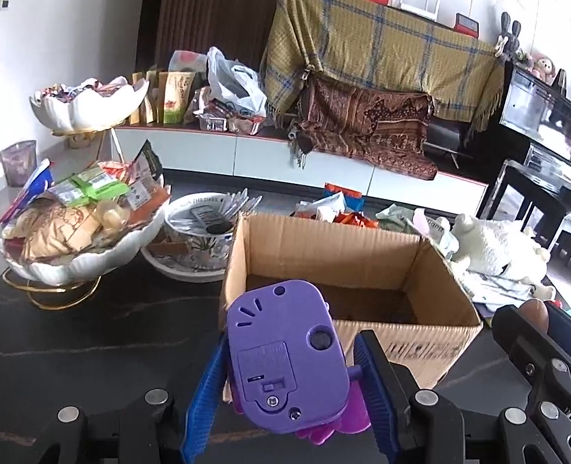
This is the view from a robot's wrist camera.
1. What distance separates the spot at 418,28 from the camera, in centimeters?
123.8 centimeters.
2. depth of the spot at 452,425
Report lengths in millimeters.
59 millimeters.
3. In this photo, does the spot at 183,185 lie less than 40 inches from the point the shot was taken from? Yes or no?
No.
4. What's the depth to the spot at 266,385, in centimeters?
9.3 centimeters.
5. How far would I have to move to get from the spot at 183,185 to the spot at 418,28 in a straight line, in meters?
1.460 meters.
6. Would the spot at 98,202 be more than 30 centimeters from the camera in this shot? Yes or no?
Yes.
